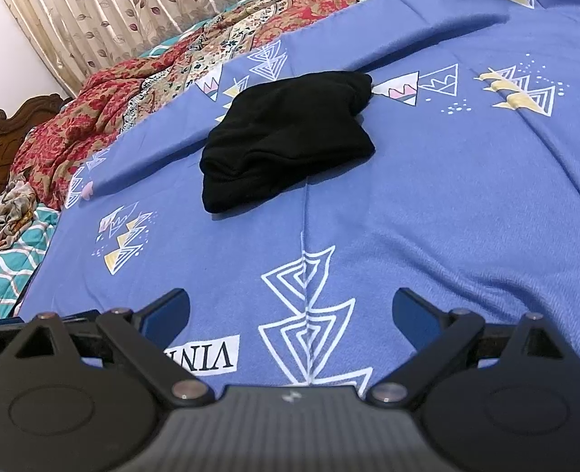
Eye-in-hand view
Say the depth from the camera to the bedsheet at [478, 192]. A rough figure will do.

24 cm

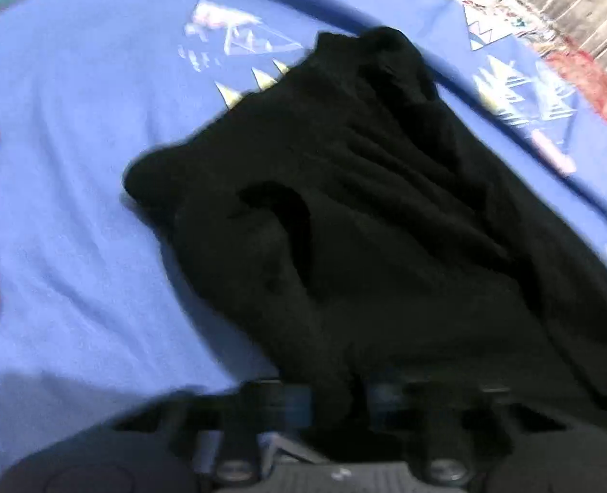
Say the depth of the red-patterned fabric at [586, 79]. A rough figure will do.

43 cm

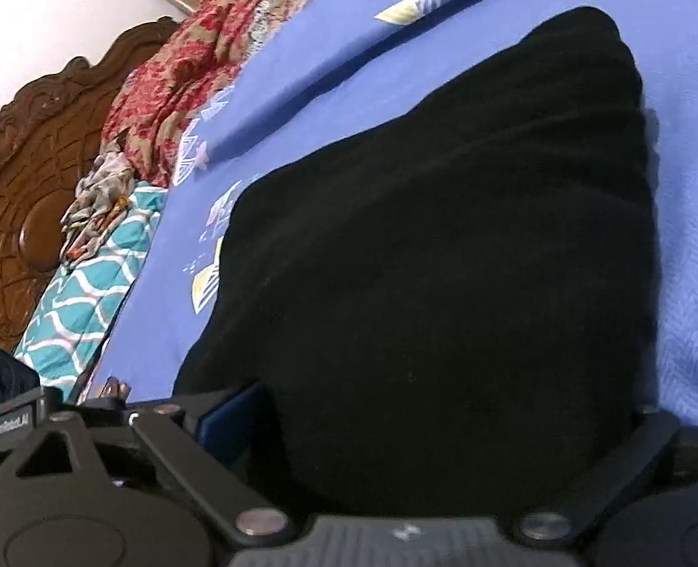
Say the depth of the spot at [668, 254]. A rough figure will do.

12 cm

